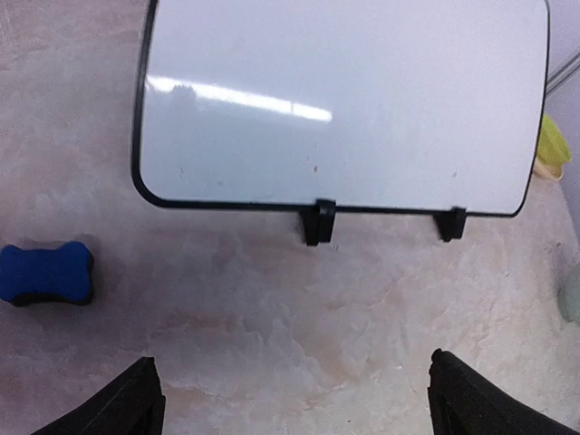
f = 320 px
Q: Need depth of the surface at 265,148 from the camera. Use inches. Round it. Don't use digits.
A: Eight inches.
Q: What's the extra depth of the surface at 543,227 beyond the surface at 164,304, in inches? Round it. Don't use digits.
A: Eight inches.
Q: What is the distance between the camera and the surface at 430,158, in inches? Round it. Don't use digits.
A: Ten inches.
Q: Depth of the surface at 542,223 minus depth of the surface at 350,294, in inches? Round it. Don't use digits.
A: Six inches.
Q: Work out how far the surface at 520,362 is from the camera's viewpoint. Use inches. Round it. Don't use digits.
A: Eleven inches.
